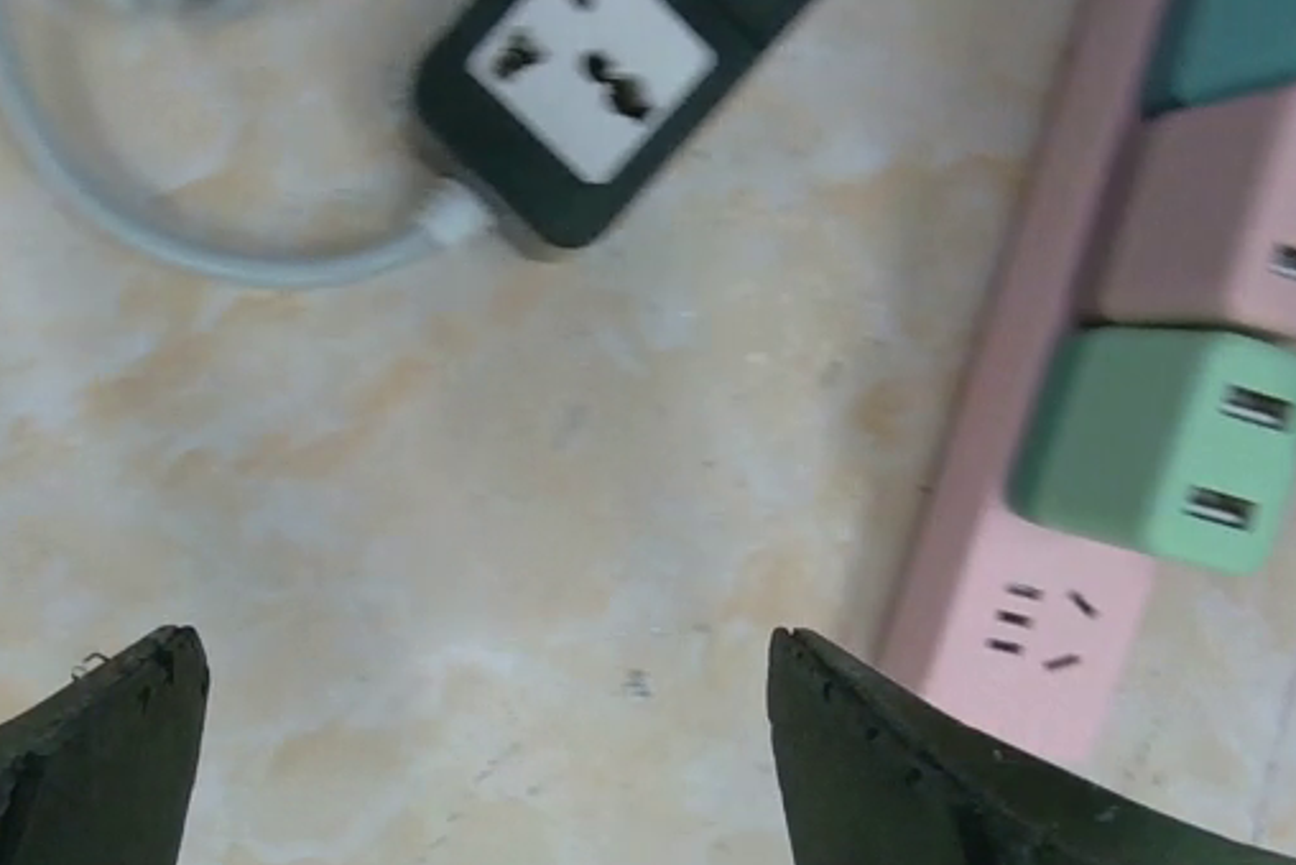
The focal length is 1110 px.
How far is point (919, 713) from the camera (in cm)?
11.4
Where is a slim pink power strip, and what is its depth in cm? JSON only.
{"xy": [1019, 606], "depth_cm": 23.7}
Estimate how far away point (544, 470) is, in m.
0.251
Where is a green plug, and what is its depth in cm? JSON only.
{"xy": [1177, 419], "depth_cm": 18.7}
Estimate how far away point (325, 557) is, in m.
0.250
